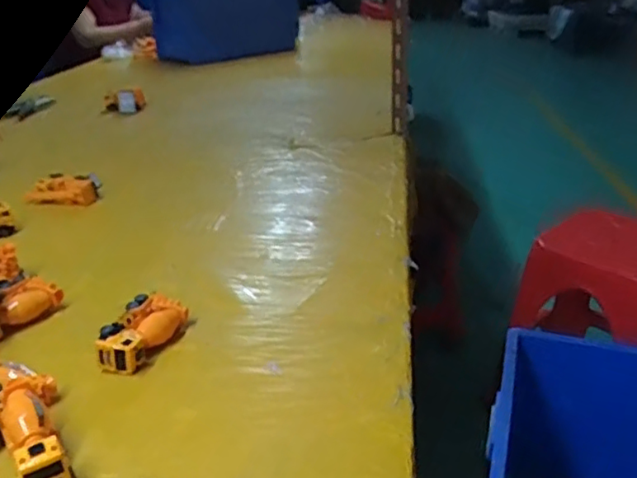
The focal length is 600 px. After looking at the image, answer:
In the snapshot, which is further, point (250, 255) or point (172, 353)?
point (250, 255)

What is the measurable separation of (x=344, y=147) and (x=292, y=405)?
0.812 m

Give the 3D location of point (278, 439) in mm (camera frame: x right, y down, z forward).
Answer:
(-34, 169, 509)

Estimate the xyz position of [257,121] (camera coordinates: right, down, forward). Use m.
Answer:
(-0.157, -0.300, 1.541)

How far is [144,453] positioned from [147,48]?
2.474 metres

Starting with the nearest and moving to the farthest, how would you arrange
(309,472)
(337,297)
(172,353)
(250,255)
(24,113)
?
(309,472) < (172,353) < (337,297) < (250,255) < (24,113)

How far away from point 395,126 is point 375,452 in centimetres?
96.8

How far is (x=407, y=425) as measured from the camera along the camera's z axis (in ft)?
1.690

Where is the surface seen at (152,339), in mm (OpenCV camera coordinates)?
(-171, 103, 623)

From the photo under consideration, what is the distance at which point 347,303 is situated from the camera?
695mm

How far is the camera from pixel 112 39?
2614 mm

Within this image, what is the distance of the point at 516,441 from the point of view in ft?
3.150

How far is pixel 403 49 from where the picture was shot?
125.8cm

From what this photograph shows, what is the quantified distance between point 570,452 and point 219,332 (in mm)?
612

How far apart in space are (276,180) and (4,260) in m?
0.500

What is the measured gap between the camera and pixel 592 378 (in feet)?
2.871

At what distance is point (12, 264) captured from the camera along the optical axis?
0.772 m

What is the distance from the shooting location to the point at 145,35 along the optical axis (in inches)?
104.94

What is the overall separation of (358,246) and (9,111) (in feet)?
4.052

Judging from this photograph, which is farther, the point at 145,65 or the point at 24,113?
the point at 145,65

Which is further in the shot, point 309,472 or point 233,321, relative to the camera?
point 233,321

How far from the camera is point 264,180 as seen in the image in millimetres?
1132

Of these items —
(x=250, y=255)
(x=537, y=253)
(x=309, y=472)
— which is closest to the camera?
(x=309, y=472)
